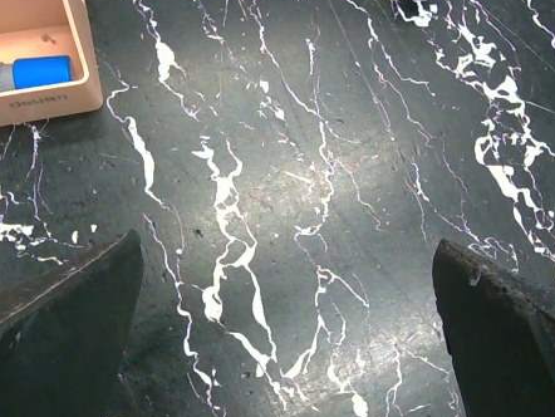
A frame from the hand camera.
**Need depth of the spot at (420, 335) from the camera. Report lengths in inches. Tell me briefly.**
The spot at (420, 335) is at a depth of 12.6 inches.

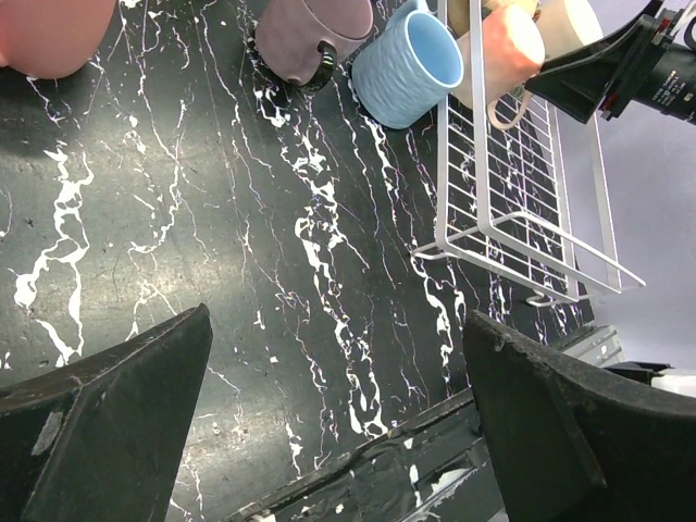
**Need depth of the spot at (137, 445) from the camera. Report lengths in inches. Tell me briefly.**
The spot at (137, 445) is at a depth of 3.8 inches.

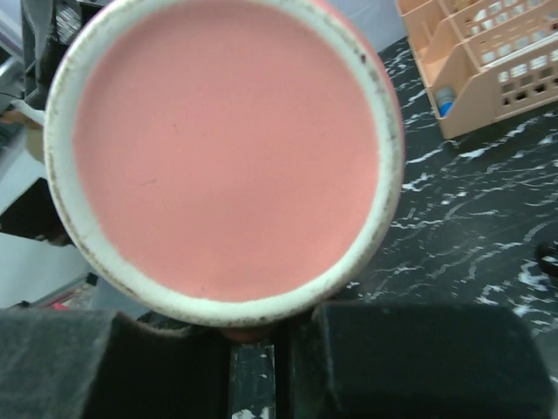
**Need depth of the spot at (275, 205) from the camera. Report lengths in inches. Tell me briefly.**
The spot at (275, 205) is at a depth of 2.8 inches.

